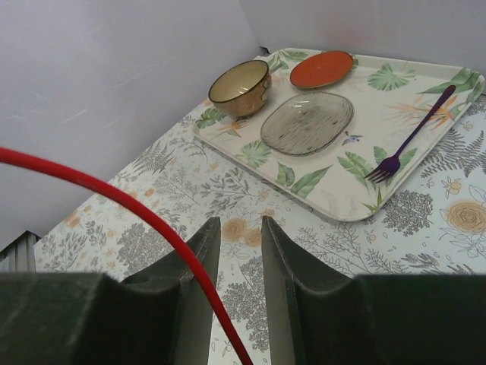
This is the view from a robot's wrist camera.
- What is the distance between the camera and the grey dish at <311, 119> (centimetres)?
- Approximately 51.1 centimetres.
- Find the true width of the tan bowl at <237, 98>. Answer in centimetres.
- Maybe 11.3 centimetres.
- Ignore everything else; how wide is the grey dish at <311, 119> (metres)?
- Looks like 0.138 metres.
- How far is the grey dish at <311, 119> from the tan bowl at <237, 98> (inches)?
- Approximately 5.4 inches.
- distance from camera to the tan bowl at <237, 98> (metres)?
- The tan bowl at <237, 98> sits about 0.532 metres away.
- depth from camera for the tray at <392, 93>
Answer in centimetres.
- Depth: 47.7 centimetres.
